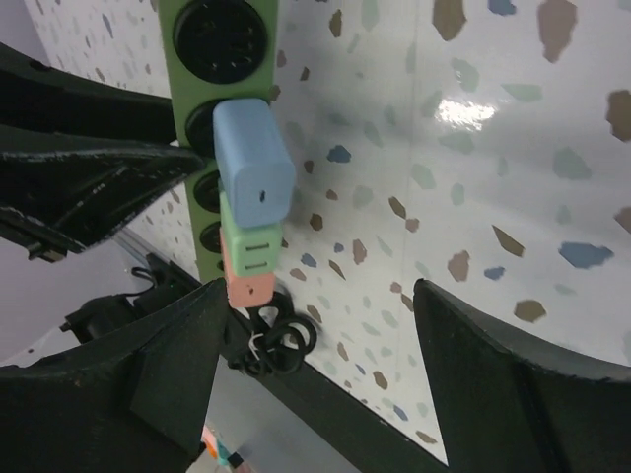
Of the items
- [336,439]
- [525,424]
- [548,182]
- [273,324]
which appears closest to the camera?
[525,424]

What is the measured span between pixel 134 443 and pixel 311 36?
0.656ft

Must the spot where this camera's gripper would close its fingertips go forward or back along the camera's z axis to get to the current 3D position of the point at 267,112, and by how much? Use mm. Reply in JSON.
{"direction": "forward", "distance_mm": 23}

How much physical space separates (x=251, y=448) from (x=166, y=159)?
2.290ft

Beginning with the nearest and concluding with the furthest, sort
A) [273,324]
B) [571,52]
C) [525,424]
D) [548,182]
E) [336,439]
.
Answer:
[525,424], [571,52], [548,182], [273,324], [336,439]

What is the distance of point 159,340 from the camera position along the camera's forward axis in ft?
0.292

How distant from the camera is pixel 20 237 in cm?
19.2

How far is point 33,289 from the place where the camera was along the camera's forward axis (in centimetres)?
68.1

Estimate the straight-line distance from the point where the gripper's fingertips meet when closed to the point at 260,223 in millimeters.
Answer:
51

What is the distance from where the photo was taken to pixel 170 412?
0.312 feet

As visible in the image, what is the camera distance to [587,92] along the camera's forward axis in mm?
134

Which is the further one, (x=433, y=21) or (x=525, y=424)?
(x=433, y=21)

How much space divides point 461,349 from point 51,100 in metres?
0.219

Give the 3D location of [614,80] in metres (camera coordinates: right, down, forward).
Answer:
(0.097, -0.054, 0.127)

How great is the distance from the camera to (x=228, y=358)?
52.1 cm

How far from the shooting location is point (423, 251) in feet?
0.720

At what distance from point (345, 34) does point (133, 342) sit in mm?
172

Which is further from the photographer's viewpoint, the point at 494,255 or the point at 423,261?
the point at 423,261

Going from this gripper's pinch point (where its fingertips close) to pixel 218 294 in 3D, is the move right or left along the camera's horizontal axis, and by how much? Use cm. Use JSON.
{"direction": "left", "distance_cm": 3.6}

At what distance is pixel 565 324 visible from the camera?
0.586 ft

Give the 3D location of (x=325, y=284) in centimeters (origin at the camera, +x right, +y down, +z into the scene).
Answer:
(0.2, 3.3, 30.4)

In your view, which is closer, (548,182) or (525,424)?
(525,424)

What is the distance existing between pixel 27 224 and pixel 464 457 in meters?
0.206

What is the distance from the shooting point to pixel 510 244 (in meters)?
0.180

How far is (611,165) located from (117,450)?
6.74 inches

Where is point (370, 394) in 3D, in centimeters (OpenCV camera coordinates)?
(4.1, 13.2, 33.5)

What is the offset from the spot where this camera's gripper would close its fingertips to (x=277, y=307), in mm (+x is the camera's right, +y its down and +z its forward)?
(-42, 44, 216)
